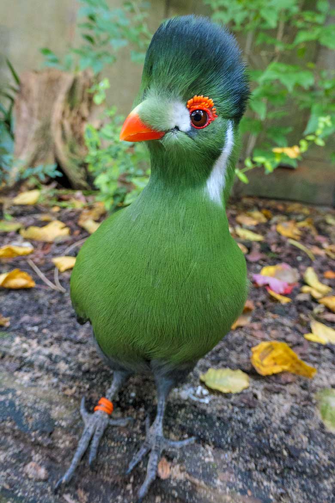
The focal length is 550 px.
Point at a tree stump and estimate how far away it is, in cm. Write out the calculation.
Position in the image: (54, 123)
Edge pixels: (54, 68), (70, 184)
Span in pixels = sqrt((70 - 54)**2 + (184 - 68)**2) = 117 px
True span ~ 27.0 cm
Distance = focal length * true span / span in pixels = 550 * 27.0 / 117 = 126.9 cm
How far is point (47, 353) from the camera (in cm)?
67.4
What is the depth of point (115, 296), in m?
0.525
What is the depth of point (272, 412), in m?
0.640
